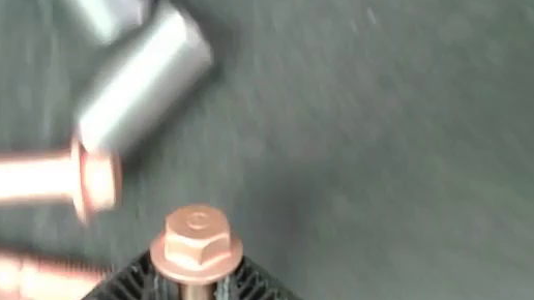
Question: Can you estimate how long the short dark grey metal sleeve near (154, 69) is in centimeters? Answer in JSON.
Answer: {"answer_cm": 4.7}

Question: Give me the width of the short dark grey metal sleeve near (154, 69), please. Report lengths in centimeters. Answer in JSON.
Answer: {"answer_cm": 2.0}

